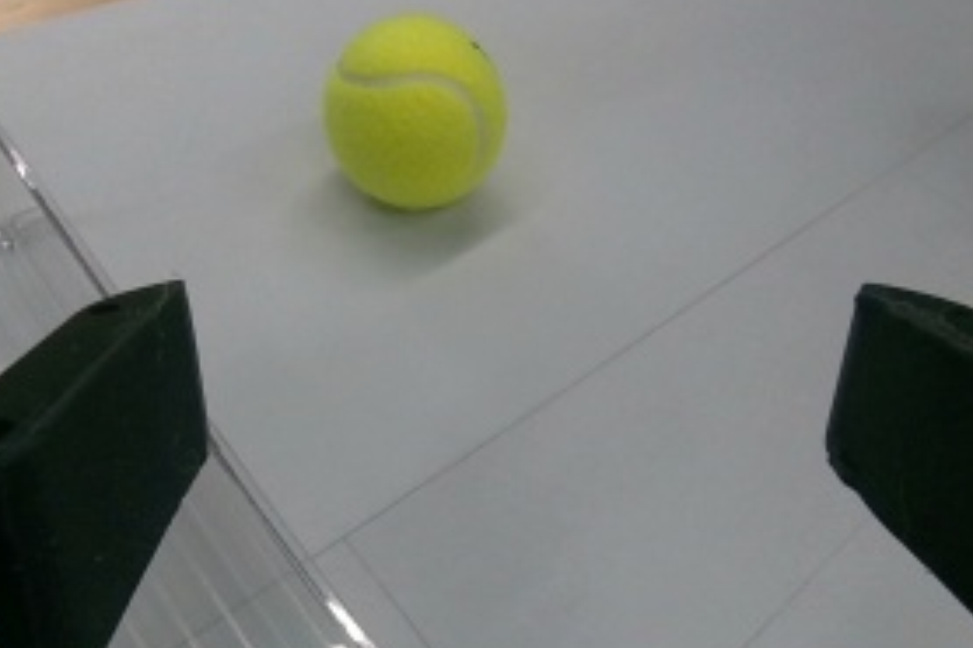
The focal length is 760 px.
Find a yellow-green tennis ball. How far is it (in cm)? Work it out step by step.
Location: (414, 99)
Edges: (327, 112), (505, 112)
Size in pixels = 505 - 327 = 178 px
Real size ≈ 6.2 cm
Distance = focal length × real size / size in pixels = 760 × 6.2 / 178 = 26.5 cm
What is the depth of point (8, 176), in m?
0.286
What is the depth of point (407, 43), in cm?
25.1
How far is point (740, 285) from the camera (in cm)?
29.4
